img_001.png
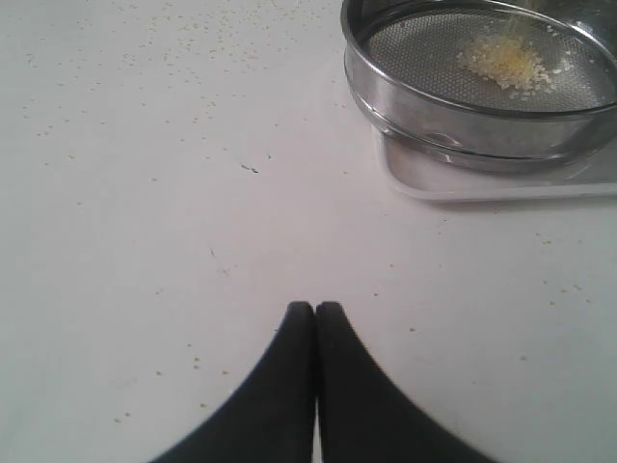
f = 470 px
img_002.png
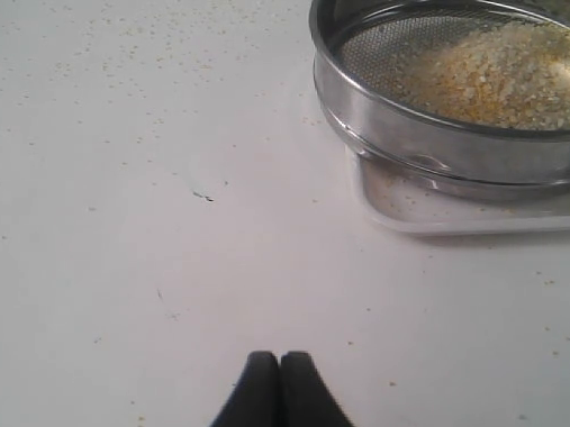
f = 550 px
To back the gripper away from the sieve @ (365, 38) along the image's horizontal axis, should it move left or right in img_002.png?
left
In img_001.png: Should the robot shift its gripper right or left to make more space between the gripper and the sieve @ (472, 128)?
left
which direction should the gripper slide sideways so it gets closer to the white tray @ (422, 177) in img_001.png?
right
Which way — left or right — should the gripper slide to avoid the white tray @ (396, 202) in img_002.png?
left
